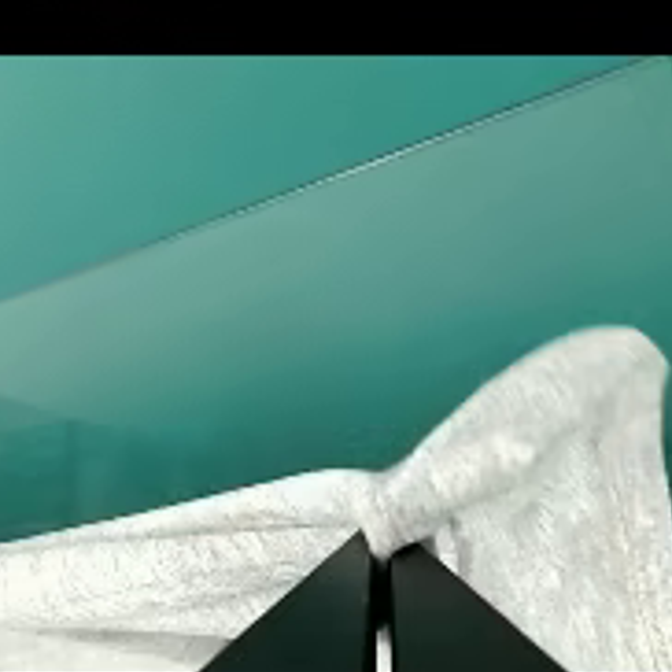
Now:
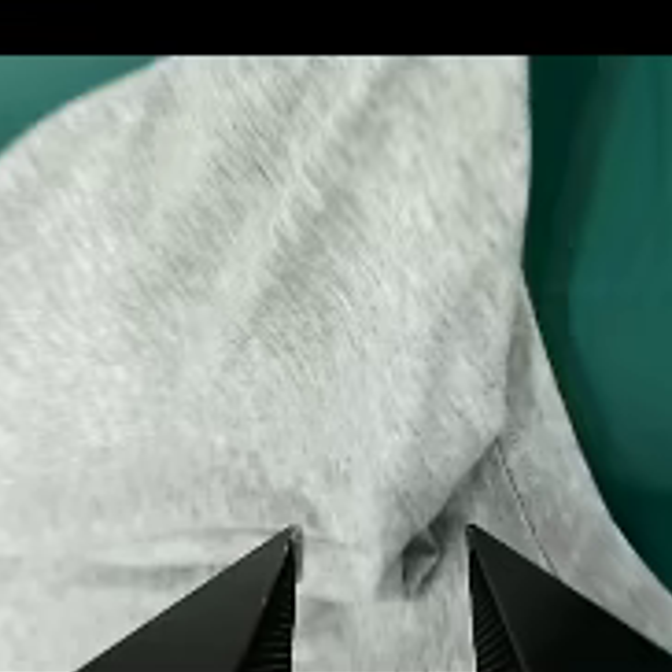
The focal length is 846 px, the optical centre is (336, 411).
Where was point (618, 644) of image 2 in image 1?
on the gripper
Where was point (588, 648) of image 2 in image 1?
on the gripper
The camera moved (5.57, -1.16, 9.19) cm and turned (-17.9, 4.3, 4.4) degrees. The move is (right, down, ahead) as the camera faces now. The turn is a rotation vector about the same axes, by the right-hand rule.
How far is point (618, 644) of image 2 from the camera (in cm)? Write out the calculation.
Same point in image 1: it moves with the camera, so can't triangulate
Estimated depth ≈ 11.2 cm
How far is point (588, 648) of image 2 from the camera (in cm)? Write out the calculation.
Same point in image 1: it moves with the camera, so can't triangulate
Estimated depth ≈ 11.2 cm
